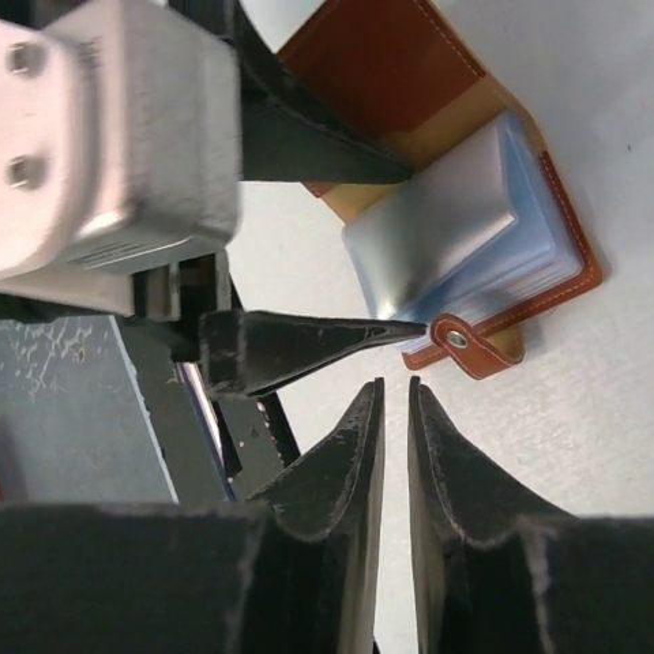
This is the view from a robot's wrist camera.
Report the distance the card holder at (378, 57) lies ahead of the fingertips along the gripper's heading. Tell me briefly. Approximately 12.4 centimetres.
Gripper aimed at the card holder at (378, 57), within 3.6 centimetres? Yes
